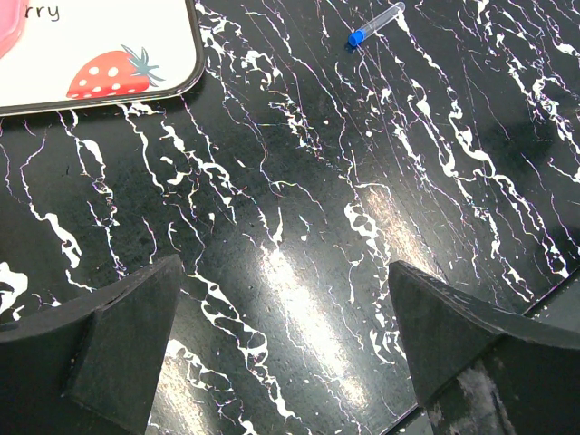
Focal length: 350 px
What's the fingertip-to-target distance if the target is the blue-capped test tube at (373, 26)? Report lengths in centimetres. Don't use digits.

Thirty-seven centimetres.

